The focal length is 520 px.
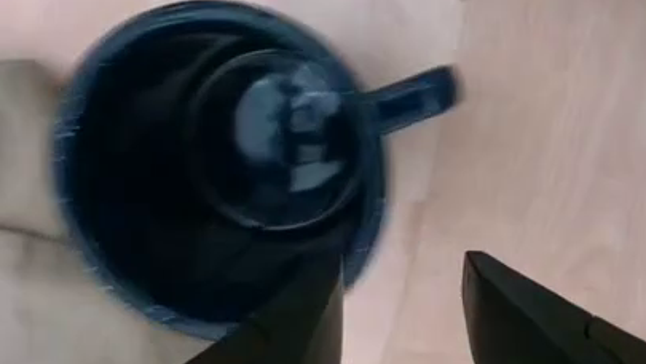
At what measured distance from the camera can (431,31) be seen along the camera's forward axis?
0.218 metres

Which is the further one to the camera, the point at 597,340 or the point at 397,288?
the point at 397,288

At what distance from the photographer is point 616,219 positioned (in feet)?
0.739

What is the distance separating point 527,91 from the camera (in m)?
0.219

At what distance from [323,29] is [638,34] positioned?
0.133 m

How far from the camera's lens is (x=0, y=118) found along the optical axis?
0.729 feet

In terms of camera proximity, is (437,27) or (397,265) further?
(397,265)

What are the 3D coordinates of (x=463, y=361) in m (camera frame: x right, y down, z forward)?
(0.069, 0.088, 0.249)

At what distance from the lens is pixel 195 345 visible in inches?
9.17

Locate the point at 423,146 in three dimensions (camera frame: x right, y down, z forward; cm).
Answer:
(4.5, -1.6, 22.9)

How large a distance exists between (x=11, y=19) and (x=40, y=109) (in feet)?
0.152

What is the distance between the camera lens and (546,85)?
21.7 cm

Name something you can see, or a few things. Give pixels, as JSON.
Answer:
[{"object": "dark navy mug", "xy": [219, 158]}]

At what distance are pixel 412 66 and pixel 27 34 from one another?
0.562ft

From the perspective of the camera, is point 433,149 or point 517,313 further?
point 433,149

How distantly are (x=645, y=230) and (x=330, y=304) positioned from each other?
0.667ft

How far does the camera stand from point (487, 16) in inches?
8.43

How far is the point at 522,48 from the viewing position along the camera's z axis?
0.215 metres
